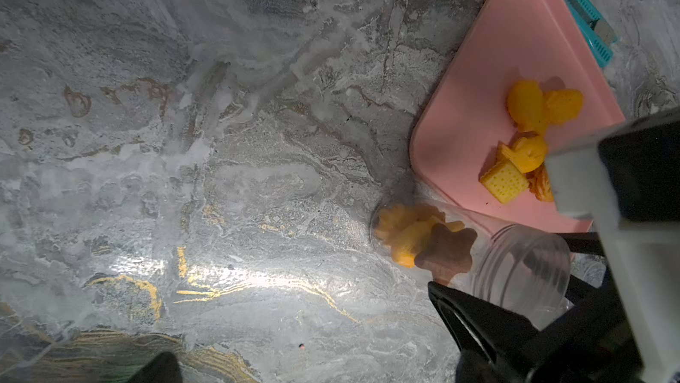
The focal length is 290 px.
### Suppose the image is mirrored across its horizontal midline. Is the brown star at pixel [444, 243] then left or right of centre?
right

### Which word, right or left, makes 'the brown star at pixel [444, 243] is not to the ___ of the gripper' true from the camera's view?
left

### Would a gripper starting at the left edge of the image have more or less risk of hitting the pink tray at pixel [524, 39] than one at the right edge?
less

